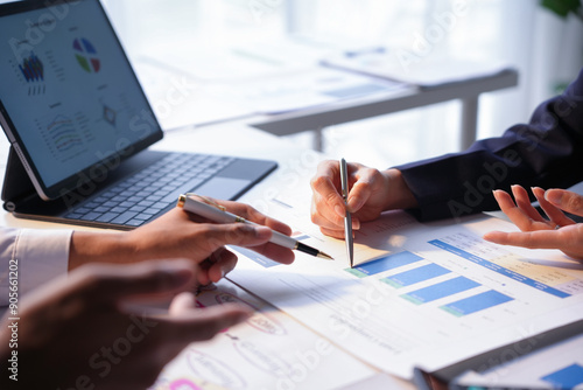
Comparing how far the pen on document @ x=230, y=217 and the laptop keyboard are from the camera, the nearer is the pen on document.
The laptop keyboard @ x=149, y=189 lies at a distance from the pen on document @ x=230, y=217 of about 8 inches.
